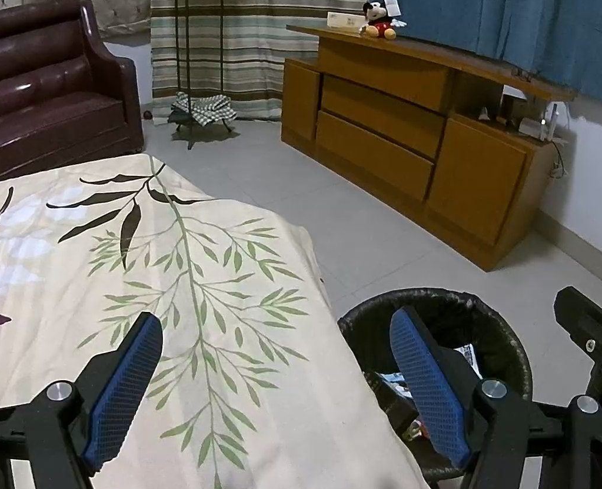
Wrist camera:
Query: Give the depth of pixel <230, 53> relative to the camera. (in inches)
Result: ~77.0 inches
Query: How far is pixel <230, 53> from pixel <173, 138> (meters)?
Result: ~0.639 meters
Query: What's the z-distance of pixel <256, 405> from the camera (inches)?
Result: ~8.0 inches
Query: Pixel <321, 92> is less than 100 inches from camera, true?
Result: yes
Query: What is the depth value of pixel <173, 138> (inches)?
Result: ~80.3 inches
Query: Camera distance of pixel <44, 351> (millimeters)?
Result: ~207 millimeters
